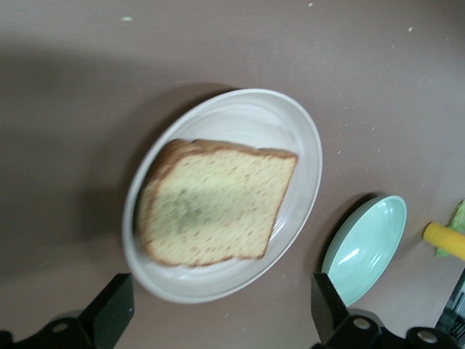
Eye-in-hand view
Input: Tell me whether the bread slice needs to go down or up in the image to reach the blue plate located at (x=361, y=249).
Output: Down
Input: In terms of the image's left and right, which way does the bread slice go to reach the blue plate located at (x=361, y=249)?
Output: Right
Input: Is the bread slice positioned nearer to the camera than the blue plate located at (x=361, y=249), or farther away from it? Answer with closer or farther.
Output: Closer
